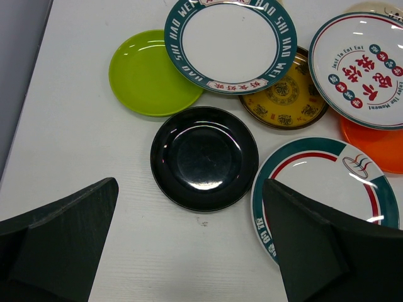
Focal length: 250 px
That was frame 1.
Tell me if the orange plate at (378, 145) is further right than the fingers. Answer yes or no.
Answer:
Yes.
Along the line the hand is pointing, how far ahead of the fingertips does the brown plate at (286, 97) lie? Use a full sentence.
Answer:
Ignoring sideways offset, the brown plate at (286, 97) is ahead of the fingertips along the gripper's axis by 23.1 cm.
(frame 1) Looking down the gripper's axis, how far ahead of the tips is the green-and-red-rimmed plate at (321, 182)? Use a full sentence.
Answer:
In the gripper's forward direction, the gap from the tips to the green-and-red-rimmed plate at (321, 182) measures 11.0 cm.
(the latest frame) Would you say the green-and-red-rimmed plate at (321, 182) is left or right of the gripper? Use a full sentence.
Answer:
To grasp the green-and-red-rimmed plate at (321, 182), the jaws have to slide right.
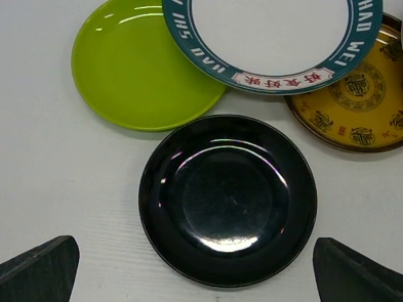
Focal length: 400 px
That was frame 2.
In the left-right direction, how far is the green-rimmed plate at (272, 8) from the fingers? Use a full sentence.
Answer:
Lining my fingers up with the green-rimmed plate at (272, 8) takes a sideways move of 6.2 cm right.
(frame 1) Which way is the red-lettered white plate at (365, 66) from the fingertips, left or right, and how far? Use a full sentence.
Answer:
The arm's lateral step to align the jaws with the red-lettered white plate at (365, 66) is 26.3 cm right.
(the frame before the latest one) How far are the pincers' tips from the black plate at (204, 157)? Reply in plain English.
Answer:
Distance from the fingertips to the black plate at (204, 157): 20.2 cm.
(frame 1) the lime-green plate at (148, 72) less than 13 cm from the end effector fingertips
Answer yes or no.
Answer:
No.
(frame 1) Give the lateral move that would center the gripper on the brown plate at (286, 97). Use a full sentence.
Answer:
The side-to-side move that centers the gripper on the brown plate at (286, 97) is 14.1 cm right.
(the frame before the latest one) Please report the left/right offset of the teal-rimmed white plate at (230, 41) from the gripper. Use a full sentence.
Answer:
The lateral shift required before the jaws line up with the teal-rimmed white plate at (230, 41) is 5.2 cm right.
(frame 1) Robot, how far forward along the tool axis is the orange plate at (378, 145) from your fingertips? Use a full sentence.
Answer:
Ignoring sideways offset, the orange plate at (378, 145) is ahead of the fingertips along the gripper's axis by 16.2 cm.
